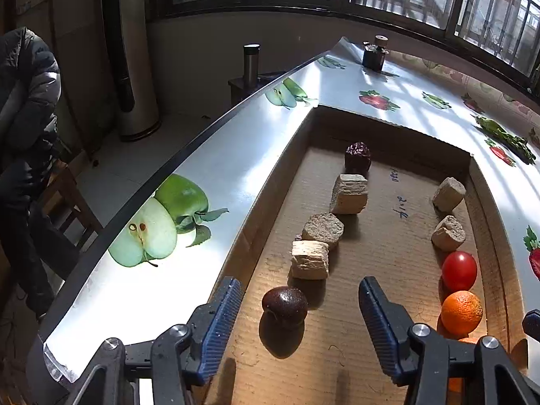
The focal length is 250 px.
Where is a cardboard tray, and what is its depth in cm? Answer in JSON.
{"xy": [309, 395], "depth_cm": 11.3}
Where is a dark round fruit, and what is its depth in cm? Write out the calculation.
Location: (286, 303)
Opposite edges: (270, 289), (303, 320)
Size in the image = √((303 − 270)² + (320 − 289)²) = 45 px
Physical size ≈ 2.5 cm
Distance = focal length × physical size / size in the image = 250 × 2.5 / 45 = 13.9 cm
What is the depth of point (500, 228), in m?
0.17
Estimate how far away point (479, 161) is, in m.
0.30
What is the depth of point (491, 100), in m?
0.50
